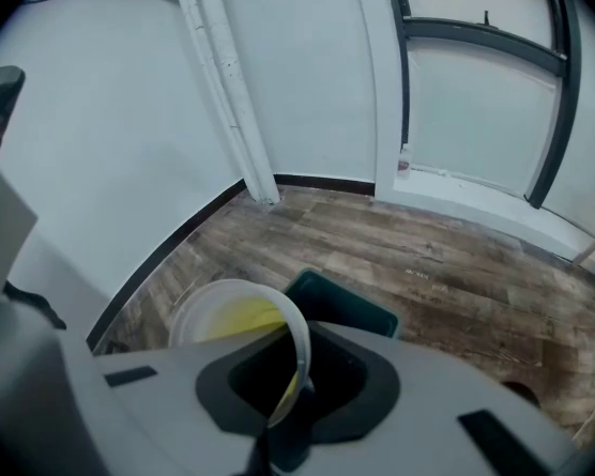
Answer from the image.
Input: what depth is the spot at pixel (307, 193) at
Report lengths in cm. Use a full sentence.
Output: From the lens, the spot at pixel (307, 193) is about 102.5 cm away.
Input: What is the Euclidean distance between the bin near (351, 311) and the spot at pixel (292, 114), in cm? Use a full sentence.
Output: The straight-line distance between the bin near (351, 311) and the spot at pixel (292, 114) is 94.6 cm.
Input: what is distance between the spot at pixel (363, 240) and the spot at pixel (317, 260)
Report lengths in cm. Use a full sentence.
Output: The distance separating the spot at pixel (363, 240) and the spot at pixel (317, 260) is roughly 21.5 cm.
Input: Let me know the depth of the bin near (351, 311). Report lengths in cm. Use a full sentence.
Output: From the viewpoint of this photo, the bin near (351, 311) is 24.9 cm away.
Input: Check whether the spot at pixel (390, 211) lies at a greater depth than the spot at pixel (317, 260). Answer yes or no.
Output: yes
